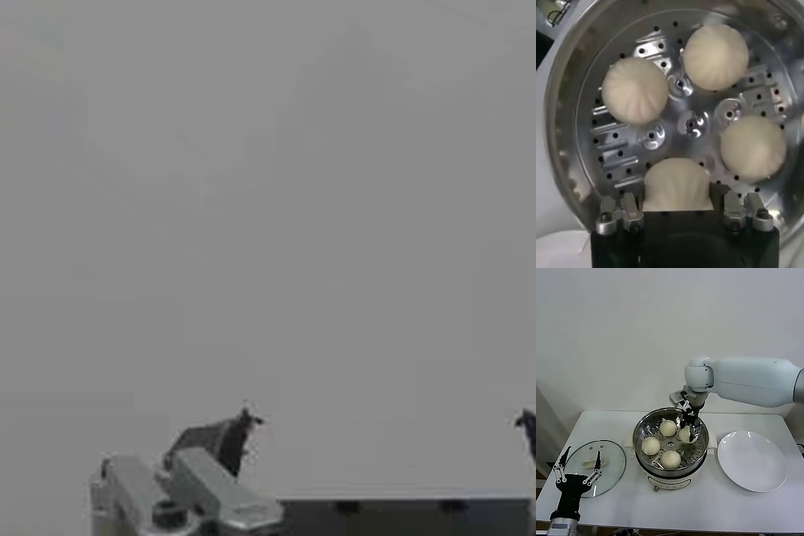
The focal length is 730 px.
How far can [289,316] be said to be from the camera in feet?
2.23

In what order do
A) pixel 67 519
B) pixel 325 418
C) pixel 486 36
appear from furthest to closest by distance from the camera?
pixel 67 519
pixel 325 418
pixel 486 36

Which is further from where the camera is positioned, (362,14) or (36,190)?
(36,190)

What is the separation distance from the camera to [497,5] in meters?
0.62

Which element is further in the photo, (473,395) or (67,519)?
(67,519)

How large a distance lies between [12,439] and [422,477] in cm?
40.0

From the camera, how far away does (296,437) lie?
688mm

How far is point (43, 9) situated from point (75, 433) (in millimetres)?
401

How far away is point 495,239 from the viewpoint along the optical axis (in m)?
0.64

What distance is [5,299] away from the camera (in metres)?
0.73

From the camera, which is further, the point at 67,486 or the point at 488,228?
the point at 67,486

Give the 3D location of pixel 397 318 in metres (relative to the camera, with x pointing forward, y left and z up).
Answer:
(0.659, -0.120, -0.046)

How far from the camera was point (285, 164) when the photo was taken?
0.67 meters

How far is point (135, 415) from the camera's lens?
0.71 m

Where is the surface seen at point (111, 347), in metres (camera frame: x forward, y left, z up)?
(0.713, 0.147, -0.075)

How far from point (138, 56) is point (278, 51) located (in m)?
0.13

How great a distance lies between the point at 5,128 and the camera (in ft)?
2.34

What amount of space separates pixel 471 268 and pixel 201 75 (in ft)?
0.99

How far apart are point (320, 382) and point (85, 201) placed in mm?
279

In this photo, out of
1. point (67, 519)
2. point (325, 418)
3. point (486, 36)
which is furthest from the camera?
point (67, 519)

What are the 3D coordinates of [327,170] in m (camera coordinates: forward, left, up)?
(0.660, -0.056, 0.088)

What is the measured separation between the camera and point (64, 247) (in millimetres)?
712

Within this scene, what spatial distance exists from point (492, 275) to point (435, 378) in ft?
0.36
